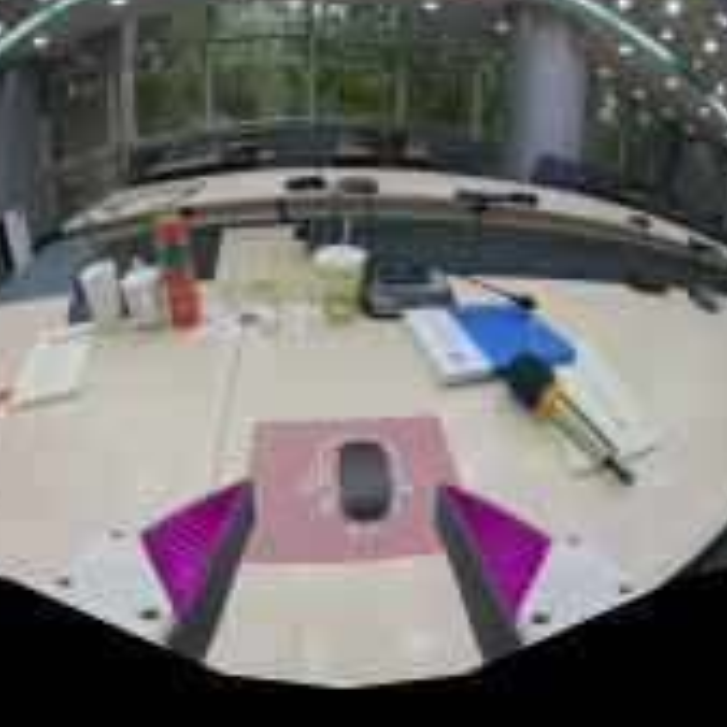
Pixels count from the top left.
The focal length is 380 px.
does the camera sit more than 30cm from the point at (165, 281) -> yep
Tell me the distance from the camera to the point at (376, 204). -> about 174cm
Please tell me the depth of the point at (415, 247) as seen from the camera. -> about 261cm
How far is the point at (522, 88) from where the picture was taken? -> about 302cm
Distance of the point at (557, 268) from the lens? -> about 279cm
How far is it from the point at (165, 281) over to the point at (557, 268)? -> about 302cm
